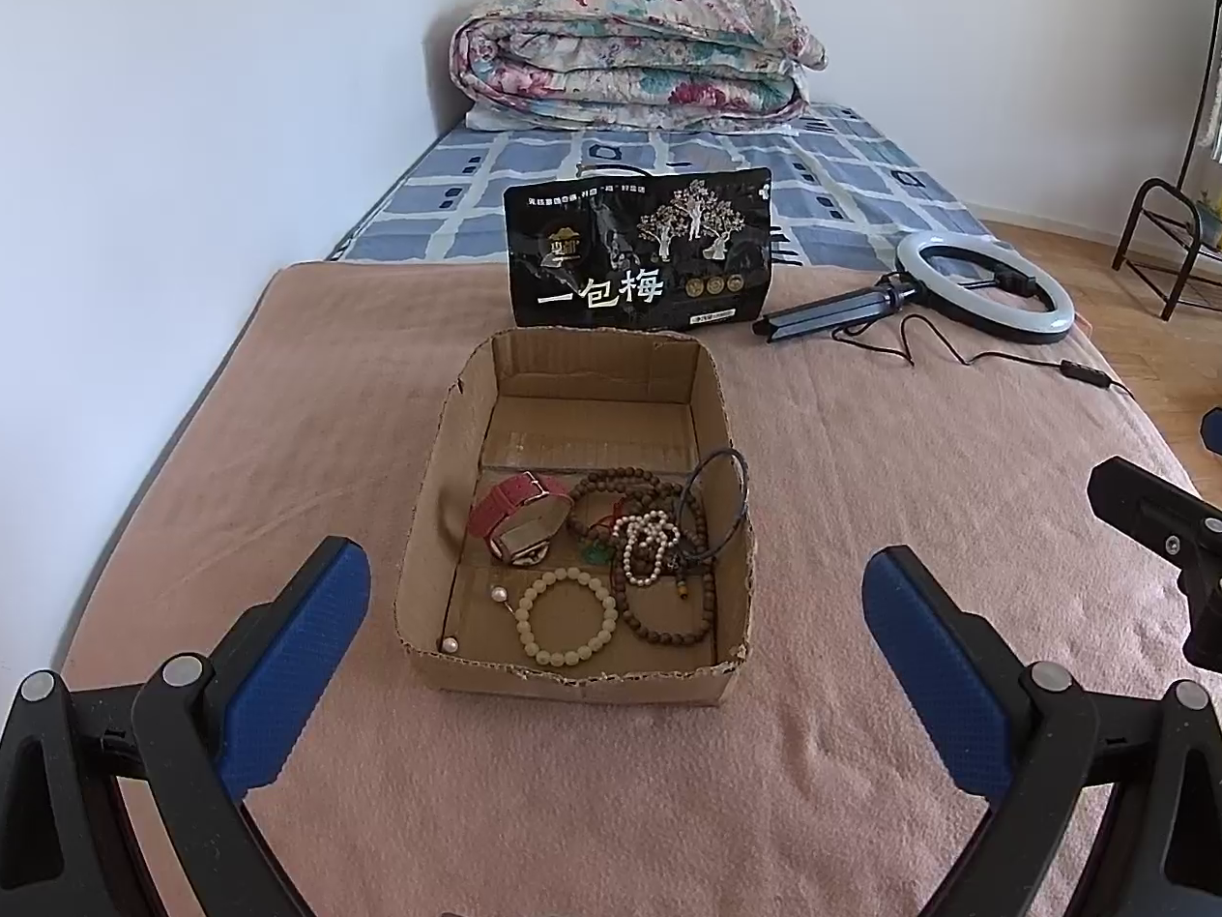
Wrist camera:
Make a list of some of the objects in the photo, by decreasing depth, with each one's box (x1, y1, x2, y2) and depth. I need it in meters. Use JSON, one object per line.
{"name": "white ring light", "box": [896, 231, 1075, 342], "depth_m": 0.665}
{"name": "black snack bag", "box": [504, 168, 771, 330], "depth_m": 0.513}
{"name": "cardboard box", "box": [394, 328, 753, 705], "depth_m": 0.463}
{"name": "brown bead necklace", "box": [567, 467, 715, 646], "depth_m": 0.385}
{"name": "red strap watch", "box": [467, 471, 572, 567], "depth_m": 0.360}
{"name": "white pearl bracelet", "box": [612, 510, 681, 588], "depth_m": 0.352}

